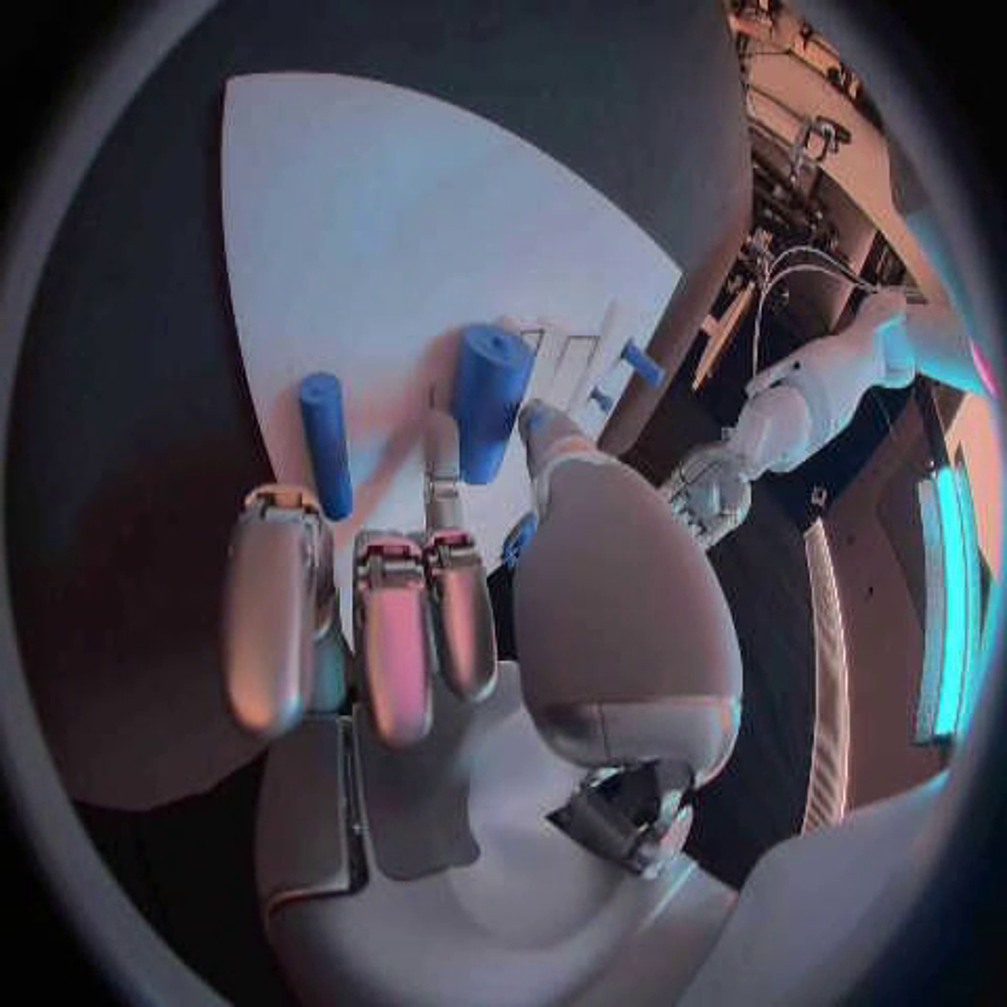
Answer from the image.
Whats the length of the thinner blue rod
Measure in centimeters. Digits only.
4.9

